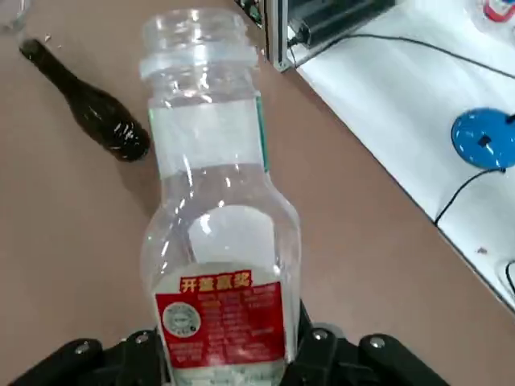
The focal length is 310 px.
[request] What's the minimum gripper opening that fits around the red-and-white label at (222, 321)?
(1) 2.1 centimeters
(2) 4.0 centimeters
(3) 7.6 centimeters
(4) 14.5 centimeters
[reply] 2
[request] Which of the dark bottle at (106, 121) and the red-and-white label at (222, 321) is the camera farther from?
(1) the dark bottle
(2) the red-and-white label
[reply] 1
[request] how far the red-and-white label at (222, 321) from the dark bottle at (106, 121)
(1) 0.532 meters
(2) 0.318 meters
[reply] 1
